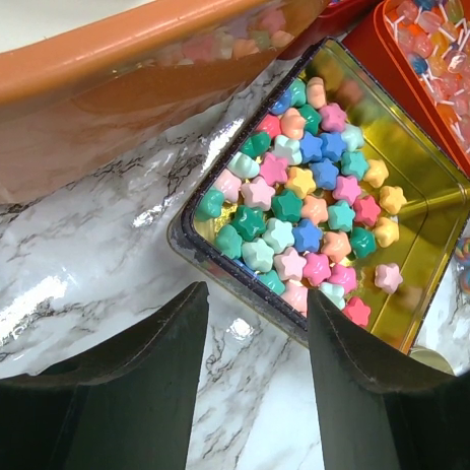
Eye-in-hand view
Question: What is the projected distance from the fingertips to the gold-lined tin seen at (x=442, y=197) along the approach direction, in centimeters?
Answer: 16.2 cm ahead.

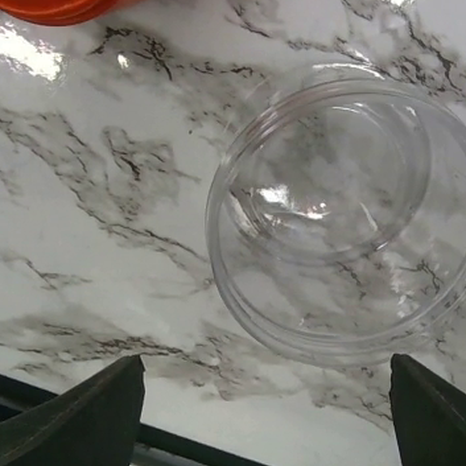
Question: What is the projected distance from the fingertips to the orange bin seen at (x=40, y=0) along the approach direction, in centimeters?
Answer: 3.9 cm ahead.

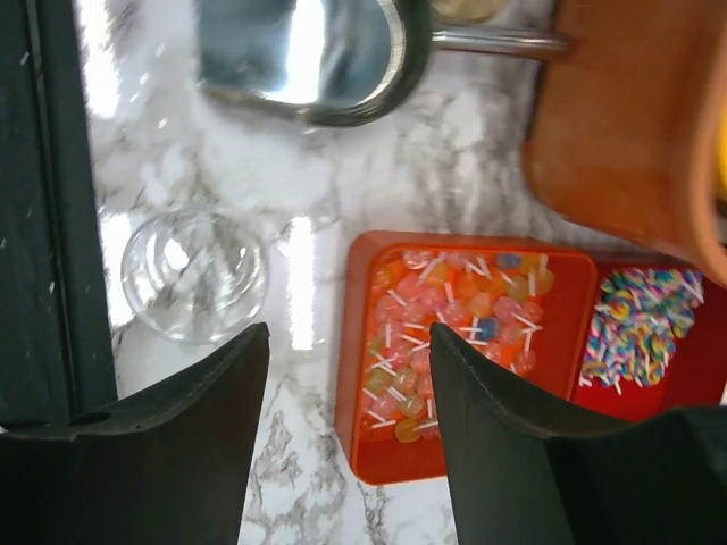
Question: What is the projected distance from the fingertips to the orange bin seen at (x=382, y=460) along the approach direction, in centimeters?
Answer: 3.6 cm ahead.

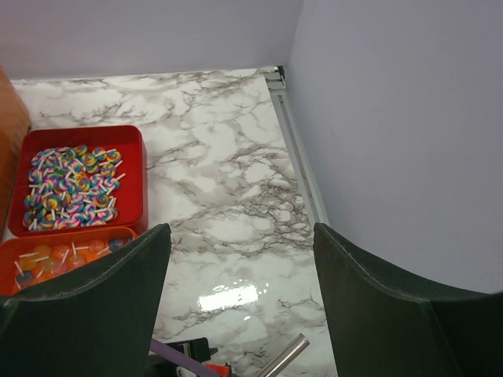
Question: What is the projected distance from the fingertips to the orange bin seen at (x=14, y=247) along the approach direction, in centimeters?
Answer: 13.9 cm ahead.

